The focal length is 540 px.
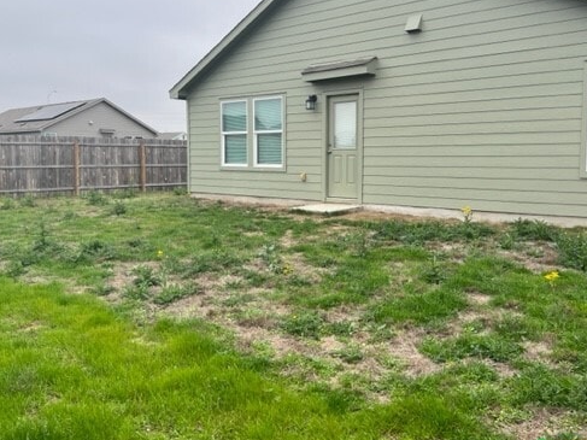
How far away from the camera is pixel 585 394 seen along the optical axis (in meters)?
2.80

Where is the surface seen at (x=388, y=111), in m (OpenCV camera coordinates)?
(1.70, -1.94, 9.57)

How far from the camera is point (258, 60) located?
460 inches

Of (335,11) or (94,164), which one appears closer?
(335,11)

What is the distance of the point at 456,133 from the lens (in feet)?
28.9

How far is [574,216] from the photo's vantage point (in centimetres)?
772

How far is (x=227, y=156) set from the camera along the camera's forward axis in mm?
12651

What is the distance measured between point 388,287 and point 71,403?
2.90 meters

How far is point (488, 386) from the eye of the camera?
2.94 meters

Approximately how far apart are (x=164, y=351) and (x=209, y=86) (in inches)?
402

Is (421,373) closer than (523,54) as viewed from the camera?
Yes

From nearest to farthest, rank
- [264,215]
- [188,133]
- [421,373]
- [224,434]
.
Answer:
[224,434]
[421,373]
[264,215]
[188,133]

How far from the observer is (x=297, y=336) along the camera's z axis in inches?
150

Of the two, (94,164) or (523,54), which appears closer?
(523,54)

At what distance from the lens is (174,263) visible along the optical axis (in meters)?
5.96

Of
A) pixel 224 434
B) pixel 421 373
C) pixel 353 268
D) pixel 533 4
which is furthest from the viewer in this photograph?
pixel 533 4

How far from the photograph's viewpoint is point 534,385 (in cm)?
292

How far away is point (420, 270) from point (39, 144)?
44.5 ft

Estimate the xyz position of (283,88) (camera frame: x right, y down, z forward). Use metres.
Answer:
(-0.20, -2.76, 11.20)

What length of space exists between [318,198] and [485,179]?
3.38 metres

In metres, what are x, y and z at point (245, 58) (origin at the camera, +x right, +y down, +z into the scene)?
(-1.09, -3.63, 11.96)

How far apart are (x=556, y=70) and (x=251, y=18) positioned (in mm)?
6299

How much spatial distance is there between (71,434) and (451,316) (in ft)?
9.02
